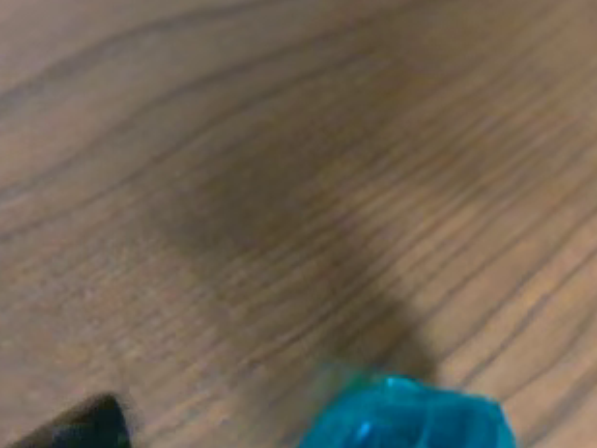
What's the depth of pixel (x=53, y=327) in this frame?
A) 5.8 centimetres B) 21.6 centimetres C) 41.7 centimetres D) 11.2 centimetres
-> B
From where this photo was taken, how far away is pixel (x=352, y=157)?
A) 36.5 centimetres B) 22.8 centimetres
-> B
Please verify whether the lens is less than 10 centimetres from pixel (x=543, y=284).
A) Yes B) No
-> B
